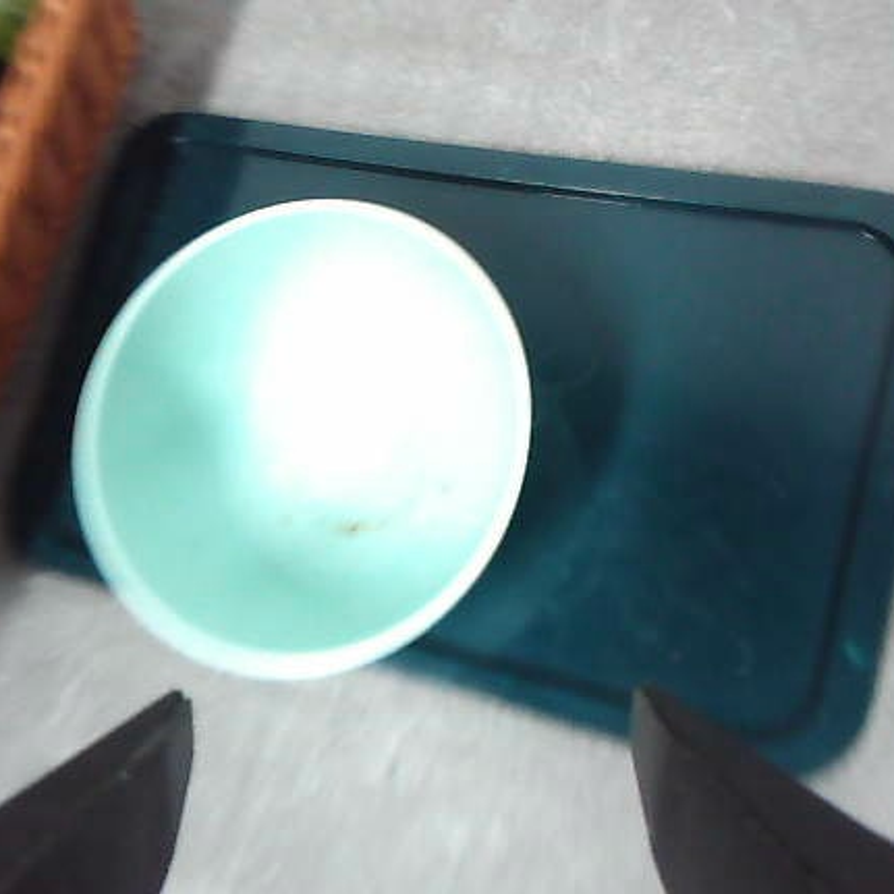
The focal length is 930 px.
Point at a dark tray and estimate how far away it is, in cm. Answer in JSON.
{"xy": [735, 332], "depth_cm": 26.4}
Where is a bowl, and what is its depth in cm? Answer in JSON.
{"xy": [301, 430], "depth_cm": 29.1}
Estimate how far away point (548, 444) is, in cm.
27.3
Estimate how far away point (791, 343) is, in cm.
26.0
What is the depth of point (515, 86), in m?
0.298
